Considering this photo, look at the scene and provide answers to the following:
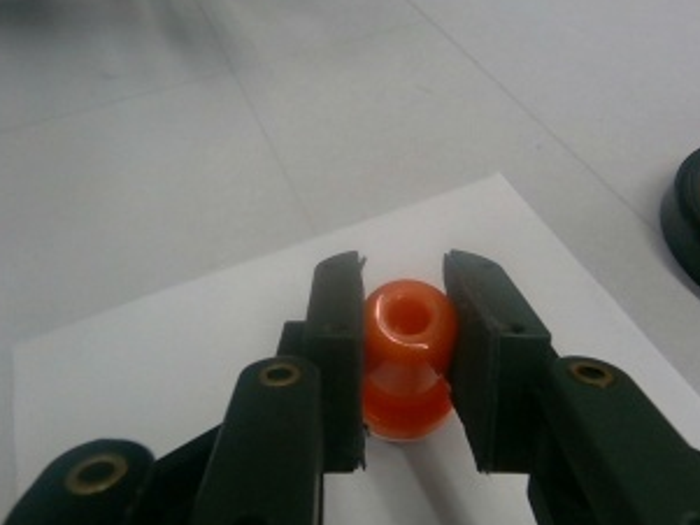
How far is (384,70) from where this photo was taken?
0.673ft

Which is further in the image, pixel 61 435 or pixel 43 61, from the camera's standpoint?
pixel 43 61

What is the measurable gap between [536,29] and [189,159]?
0.159 metres

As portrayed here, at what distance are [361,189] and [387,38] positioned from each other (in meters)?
0.094

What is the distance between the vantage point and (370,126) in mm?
184

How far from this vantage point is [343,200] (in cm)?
16.1

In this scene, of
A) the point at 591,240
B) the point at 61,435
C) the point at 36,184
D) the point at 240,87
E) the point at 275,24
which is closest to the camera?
the point at 61,435

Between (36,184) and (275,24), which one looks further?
(275,24)

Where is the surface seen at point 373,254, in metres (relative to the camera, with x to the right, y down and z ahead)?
(0.007, -0.002, 0.147)

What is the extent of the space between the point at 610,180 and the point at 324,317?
12.7 centimetres

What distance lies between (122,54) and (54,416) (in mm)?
166

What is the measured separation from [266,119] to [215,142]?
0.070 ft

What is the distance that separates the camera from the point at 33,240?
0.518 feet

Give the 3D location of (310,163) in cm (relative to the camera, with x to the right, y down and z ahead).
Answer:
(-1.3, -3.4, 17.4)

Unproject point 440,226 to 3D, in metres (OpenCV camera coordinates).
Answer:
(0.027, -0.011, 0.152)

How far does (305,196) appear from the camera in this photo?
0.537 ft

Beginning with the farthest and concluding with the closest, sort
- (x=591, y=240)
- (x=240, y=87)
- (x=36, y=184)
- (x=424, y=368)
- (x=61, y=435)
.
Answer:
(x=240, y=87) → (x=36, y=184) → (x=591, y=240) → (x=61, y=435) → (x=424, y=368)

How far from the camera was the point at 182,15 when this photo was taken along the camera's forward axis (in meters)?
0.242

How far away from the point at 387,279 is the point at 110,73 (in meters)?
0.158

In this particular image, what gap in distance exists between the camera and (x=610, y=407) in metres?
0.060

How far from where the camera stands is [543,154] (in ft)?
0.559

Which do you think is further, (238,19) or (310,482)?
(238,19)

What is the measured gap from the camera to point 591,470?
53 millimetres
